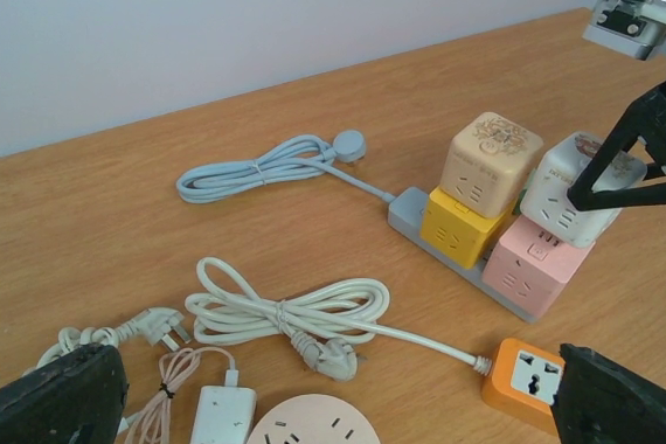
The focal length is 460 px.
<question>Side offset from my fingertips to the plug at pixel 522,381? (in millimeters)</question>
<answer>right: 141 mm</answer>
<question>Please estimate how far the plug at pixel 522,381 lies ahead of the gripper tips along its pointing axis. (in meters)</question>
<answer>0.187 m</answer>
